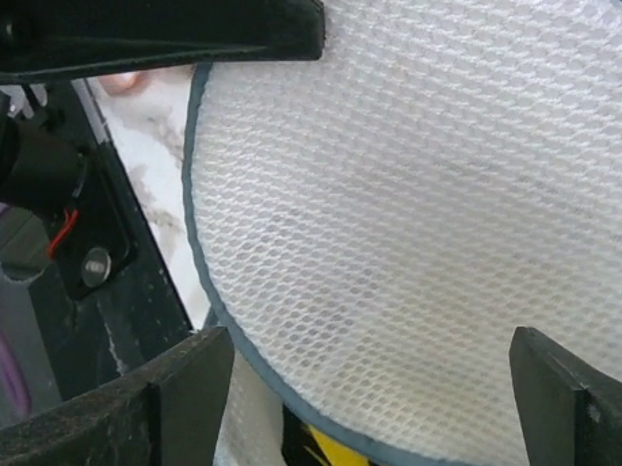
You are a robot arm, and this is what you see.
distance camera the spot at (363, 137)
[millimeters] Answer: 154 mm
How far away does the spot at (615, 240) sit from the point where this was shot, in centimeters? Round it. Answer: 15 cm
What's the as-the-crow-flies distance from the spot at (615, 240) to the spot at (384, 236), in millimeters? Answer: 63 mm
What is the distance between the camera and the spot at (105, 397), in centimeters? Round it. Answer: 10 cm
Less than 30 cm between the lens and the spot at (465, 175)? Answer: yep
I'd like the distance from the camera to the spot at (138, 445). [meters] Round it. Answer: 0.10 m
